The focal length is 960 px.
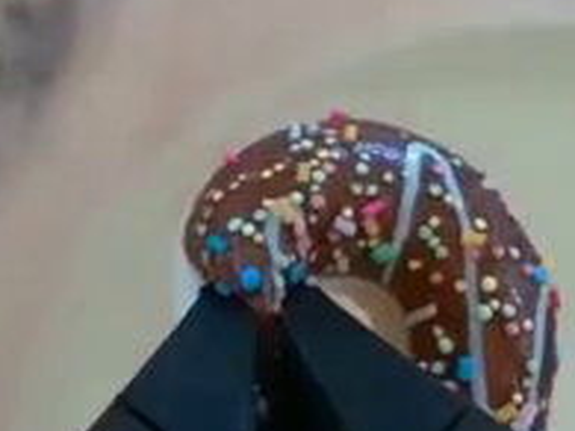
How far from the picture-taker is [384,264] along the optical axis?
0.11m

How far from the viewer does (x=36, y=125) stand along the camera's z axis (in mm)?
203

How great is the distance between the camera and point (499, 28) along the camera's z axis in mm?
223

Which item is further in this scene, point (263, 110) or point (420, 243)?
point (263, 110)

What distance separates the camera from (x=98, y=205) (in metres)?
0.21

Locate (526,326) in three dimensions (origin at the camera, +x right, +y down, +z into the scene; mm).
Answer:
(27, 13, 116)

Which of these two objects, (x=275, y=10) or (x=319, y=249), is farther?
(x=275, y=10)

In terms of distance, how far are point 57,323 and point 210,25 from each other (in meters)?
0.08

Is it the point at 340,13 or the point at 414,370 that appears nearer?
the point at 414,370

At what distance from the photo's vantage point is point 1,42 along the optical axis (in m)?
0.20

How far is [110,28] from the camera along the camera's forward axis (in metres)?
0.21

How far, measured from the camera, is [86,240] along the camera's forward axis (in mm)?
207

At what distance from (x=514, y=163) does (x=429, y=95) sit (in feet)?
0.09

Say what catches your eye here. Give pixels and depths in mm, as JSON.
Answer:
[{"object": "brown sprinkled donut", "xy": [375, 255], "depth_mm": 112}]

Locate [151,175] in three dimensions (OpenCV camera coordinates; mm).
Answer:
(-31, -9, 213)

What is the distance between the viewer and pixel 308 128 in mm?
118

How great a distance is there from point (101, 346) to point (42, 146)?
0.149 feet
